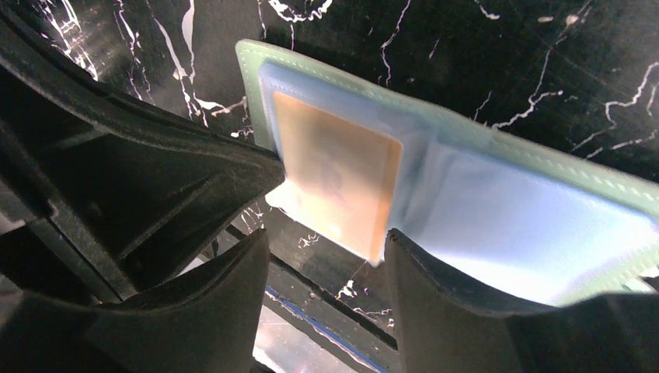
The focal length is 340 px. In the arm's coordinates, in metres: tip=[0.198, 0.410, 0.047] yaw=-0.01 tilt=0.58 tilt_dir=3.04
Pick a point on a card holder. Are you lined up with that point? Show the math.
Card holder: at (536, 219)
Spot straight below the gripper: (348, 203)
Offset right in the picture ≈ 0.071 m
Offset up in the picture ≈ 0.033 m, after correcting for the viewing angle (in raw pixels, the point is below the landing spot)
Picture right, in the arm's axes = (cos(yaw), sin(yaw)) = (cos(-0.01), sin(-0.01)) = (1.000, -0.010)
Picture up, in the arm's axes = (-sin(yaw), cos(yaw)) = (0.010, 1.000)
Move = offset right × picture right + offset up × picture up = 0.071 × (1.000, -0.010) + 0.033 × (0.010, 1.000) = (0.071, 0.032) m
Target = tip + move = (0.198, 0.410) + (0.071, 0.032) = (0.269, 0.442) m
Length of the move = √(0.071² + 0.032²) = 0.078 m
Lined up (within 0.02 m)? 0.078 ≥ 0.02, so no
